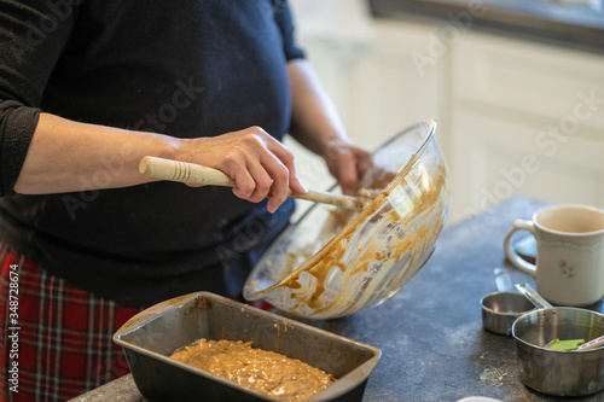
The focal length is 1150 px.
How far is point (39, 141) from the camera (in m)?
1.20
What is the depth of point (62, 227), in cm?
141.6
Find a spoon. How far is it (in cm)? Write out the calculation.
Location: (224, 180)
Endpoints: (139, 165), (369, 202)
Size in pixels = √((369 - 139)² + (202 - 165)²) = 233 px
Actual size ≈ 23.1 cm
Depth = focal length × actual size / size in pixels = 1150 × 23.1 / 233 = 114.0 cm
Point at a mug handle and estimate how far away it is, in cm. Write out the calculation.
Location: (512, 251)
Endpoints: (517, 220), (522, 269)
Size in pixels = √((522 - 517)² + (269 - 220)²) = 49 px
Actual size ≈ 5.9 cm
Depth = focal length × actual size / size in pixels = 1150 × 5.9 / 49 = 138.5 cm
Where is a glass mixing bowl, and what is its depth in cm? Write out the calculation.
Location: (364, 238)
Endpoints: (279, 308), (443, 163)
Size in pixels = √((443 - 279)² + (308 - 163)²) = 219 px
Actual size ≈ 23.4 cm
Depth = focal length × actual size / size in pixels = 1150 × 23.4 / 219 = 122.9 cm
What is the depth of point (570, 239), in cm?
126.6
